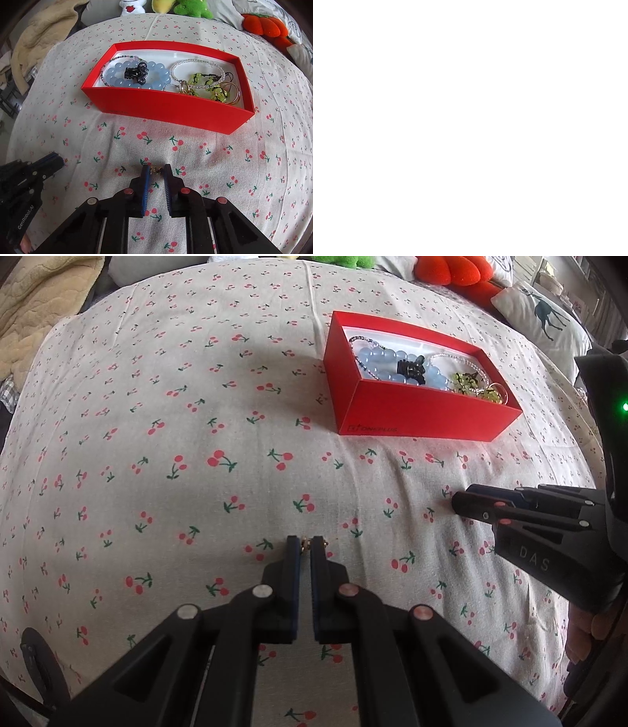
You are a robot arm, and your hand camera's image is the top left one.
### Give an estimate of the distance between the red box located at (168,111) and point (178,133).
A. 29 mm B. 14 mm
A. 29 mm

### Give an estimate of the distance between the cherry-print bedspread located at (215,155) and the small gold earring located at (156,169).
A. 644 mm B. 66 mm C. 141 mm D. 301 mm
B. 66 mm

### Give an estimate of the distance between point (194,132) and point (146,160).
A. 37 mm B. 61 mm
B. 61 mm

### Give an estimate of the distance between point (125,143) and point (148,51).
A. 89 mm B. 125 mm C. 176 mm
B. 125 mm

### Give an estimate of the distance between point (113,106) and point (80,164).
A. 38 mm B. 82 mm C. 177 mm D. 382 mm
B. 82 mm

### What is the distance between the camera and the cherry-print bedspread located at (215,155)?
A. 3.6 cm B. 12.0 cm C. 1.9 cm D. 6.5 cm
B. 12.0 cm

